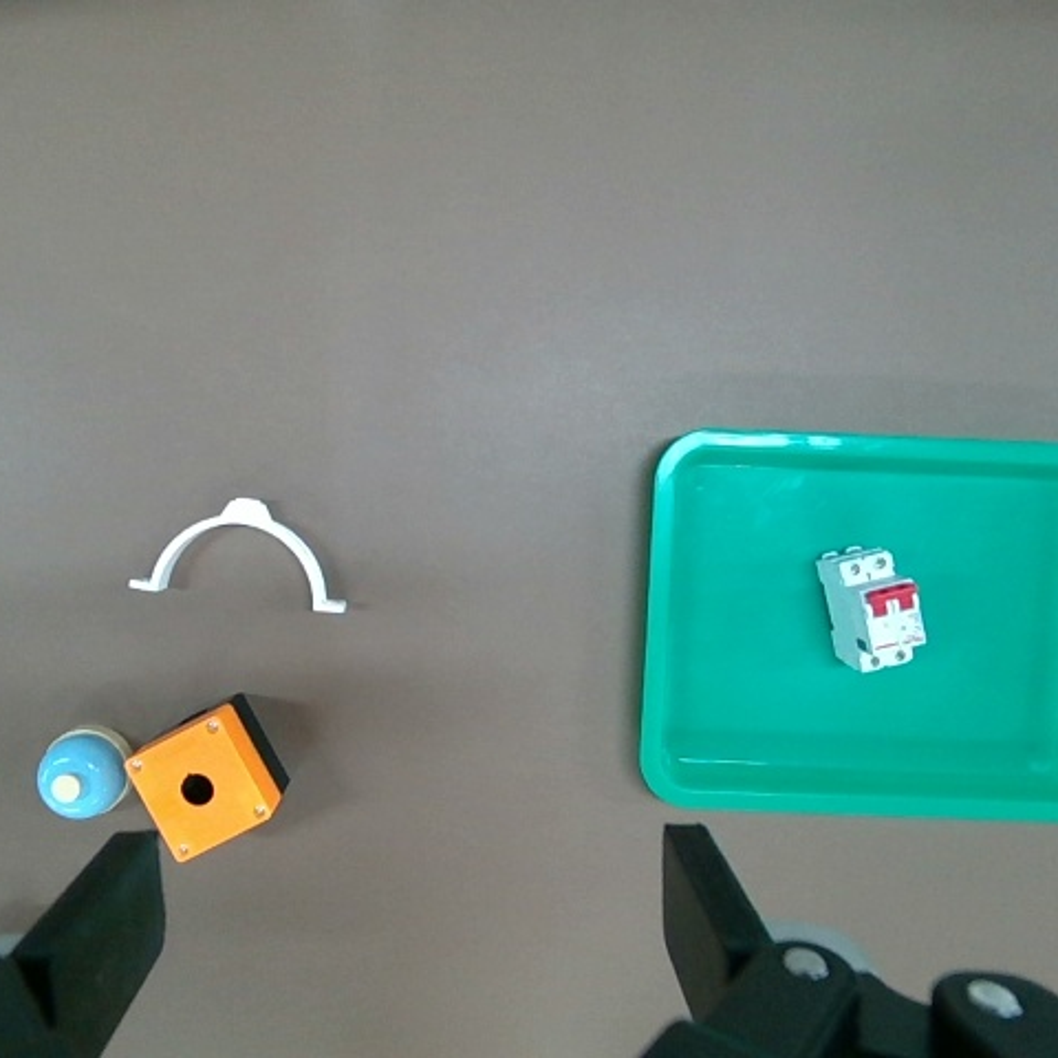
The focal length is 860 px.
With only a small cloth at hand, which would be easier to cover completely, the breaker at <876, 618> or the green tray at <1015, 534>?
The breaker.
At the same range, which of the breaker or the green tray at <1015, 534> would return fewer points to a depth camera?
The breaker.
Scanning the photo from right to left, which object comes up first: the breaker or the white clamp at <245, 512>?
The breaker.
Panning which way, right or left, would carry the green tray at <1015, 534> out of view before it ever reaches the centre?
Left.
If I push the green tray at <1015, 534> from its right side, will it move toward the centre or away from the centre of the photo?
Toward the centre.
